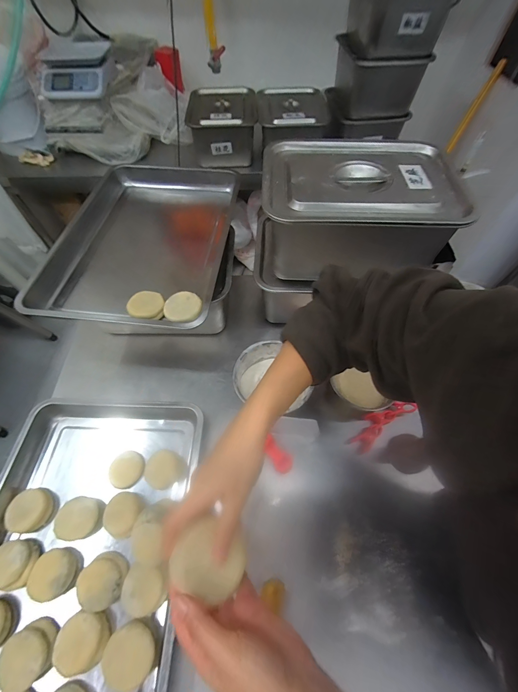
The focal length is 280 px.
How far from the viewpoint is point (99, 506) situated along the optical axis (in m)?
0.50

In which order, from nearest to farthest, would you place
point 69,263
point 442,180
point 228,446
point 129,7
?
point 228,446, point 442,180, point 69,263, point 129,7

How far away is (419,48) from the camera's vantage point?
0.93 m

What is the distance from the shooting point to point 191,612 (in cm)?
22.3

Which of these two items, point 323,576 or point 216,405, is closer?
point 323,576

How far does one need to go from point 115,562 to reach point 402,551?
1.537ft

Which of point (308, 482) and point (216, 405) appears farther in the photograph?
point (216, 405)

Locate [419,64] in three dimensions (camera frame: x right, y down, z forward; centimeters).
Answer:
(55.1, -96.6, 95.4)

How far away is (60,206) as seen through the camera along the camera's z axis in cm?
140.7

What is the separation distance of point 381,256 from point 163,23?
155.7cm

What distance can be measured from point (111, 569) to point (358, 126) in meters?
1.41

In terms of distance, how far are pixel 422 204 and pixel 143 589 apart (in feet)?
2.47

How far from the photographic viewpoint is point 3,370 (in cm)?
144.0

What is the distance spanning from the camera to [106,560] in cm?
44.4

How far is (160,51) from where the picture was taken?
47.02 inches

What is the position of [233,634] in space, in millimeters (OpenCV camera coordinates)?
(-19, 223, 214)

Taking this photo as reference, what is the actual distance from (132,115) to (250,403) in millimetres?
1274

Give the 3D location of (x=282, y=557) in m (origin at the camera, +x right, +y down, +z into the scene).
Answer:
(0.038, 0.348, 0.458)

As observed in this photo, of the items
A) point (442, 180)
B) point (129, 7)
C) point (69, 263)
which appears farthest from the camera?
point (129, 7)

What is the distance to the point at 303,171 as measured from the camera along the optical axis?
1.689 ft

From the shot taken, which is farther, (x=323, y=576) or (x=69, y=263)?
(x=69, y=263)

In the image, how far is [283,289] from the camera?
56.6 cm

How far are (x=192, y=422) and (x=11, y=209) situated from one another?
4.243 feet
